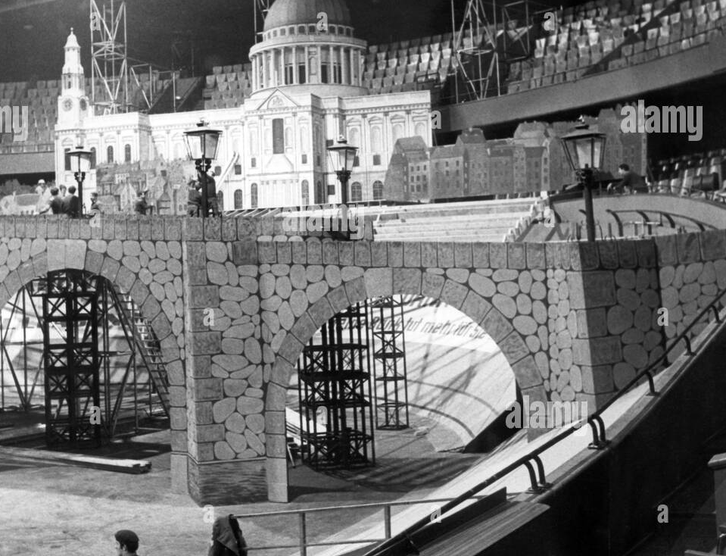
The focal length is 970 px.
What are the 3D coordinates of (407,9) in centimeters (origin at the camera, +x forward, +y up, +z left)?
(2847, 794, -132)

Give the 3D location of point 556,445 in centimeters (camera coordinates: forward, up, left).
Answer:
(895, -153, -176)

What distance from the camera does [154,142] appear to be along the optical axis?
2837 centimetres

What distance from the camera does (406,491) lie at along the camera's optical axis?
42.0ft

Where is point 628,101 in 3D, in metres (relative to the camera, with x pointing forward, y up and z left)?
(22.38, 4.06, -6.10)

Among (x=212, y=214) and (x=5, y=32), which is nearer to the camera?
(x=212, y=214)

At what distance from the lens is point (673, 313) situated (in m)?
9.99

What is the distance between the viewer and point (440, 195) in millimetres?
21488

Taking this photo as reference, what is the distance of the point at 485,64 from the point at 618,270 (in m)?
17.6

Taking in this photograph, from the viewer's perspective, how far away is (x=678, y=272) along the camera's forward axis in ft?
32.9

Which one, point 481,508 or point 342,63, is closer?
point 481,508

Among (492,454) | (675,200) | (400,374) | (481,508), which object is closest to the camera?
(481,508)

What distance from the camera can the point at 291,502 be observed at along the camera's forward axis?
1241 cm

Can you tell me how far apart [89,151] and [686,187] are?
9331 millimetres

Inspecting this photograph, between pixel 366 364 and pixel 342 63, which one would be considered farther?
pixel 342 63

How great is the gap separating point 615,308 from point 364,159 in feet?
55.0

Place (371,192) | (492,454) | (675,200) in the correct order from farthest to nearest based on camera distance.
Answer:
1. (371,192)
2. (675,200)
3. (492,454)

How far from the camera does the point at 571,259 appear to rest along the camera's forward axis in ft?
32.5

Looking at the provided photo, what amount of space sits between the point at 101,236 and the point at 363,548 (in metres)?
6.89

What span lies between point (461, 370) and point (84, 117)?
16616 mm

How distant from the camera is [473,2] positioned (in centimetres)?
2458

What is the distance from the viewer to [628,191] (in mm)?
16796

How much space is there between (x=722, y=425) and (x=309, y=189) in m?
18.2
